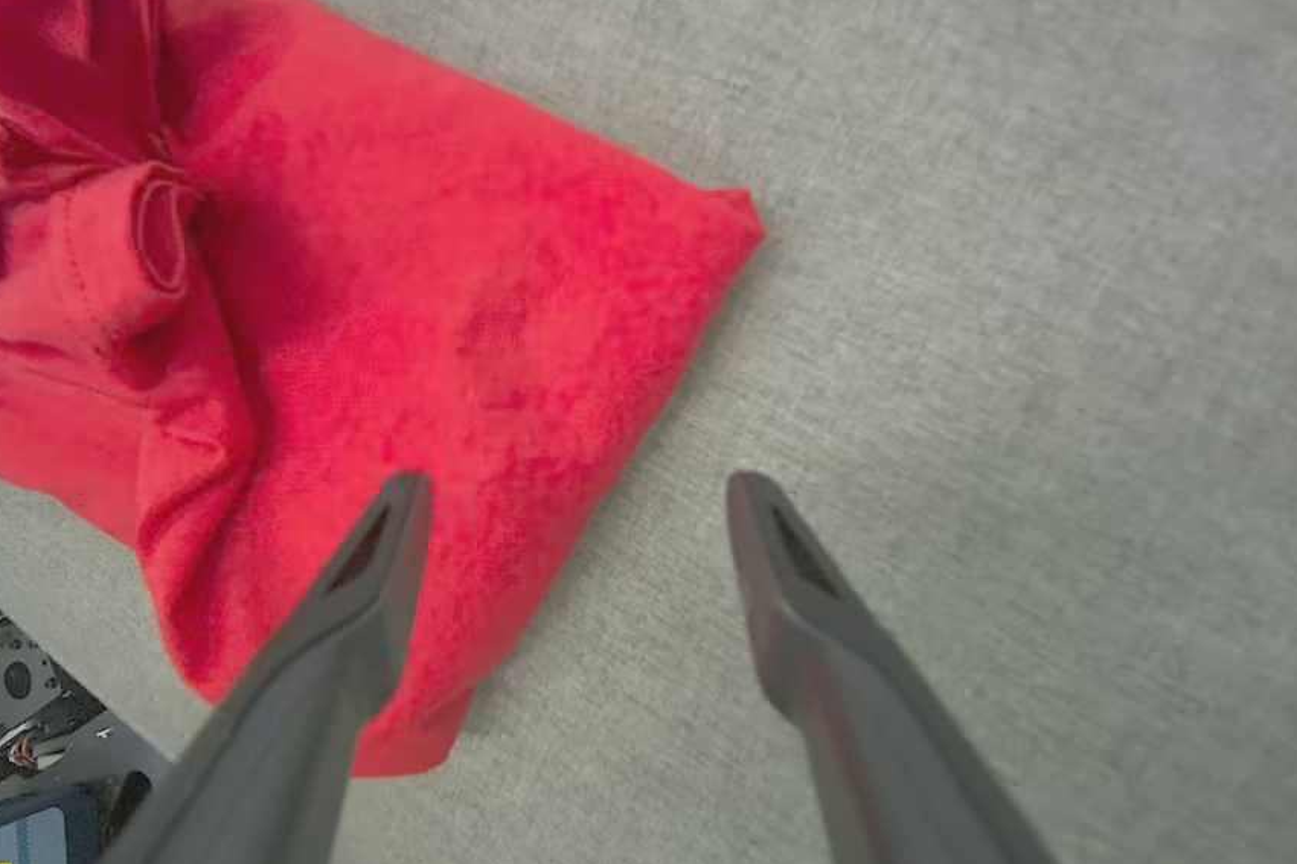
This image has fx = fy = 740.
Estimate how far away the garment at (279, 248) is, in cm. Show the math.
Actual span ~ 12.3 cm
Edges: (130, 543), (386, 40)
Apparent span = sqrt((386 - 130)**2 + (543 - 40)**2) = 564 px
Distance = focal length * actual span / apparent span = 740 * 12.3 / 564 = 16.1 cm
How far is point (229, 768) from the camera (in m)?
0.063
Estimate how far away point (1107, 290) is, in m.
0.136
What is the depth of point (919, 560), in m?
0.145
